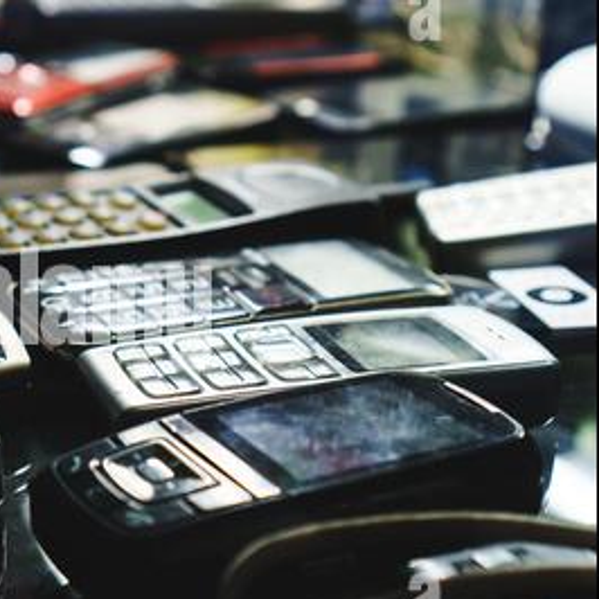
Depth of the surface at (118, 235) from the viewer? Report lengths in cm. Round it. 56 centimeters
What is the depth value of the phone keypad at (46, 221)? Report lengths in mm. 574 millimeters
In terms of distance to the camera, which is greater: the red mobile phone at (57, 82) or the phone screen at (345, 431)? The red mobile phone
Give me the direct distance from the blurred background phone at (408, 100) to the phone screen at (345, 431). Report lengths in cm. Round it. 30 centimeters
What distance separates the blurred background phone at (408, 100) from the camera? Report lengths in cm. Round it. 73 centimeters
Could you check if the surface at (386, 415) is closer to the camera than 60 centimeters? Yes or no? Yes
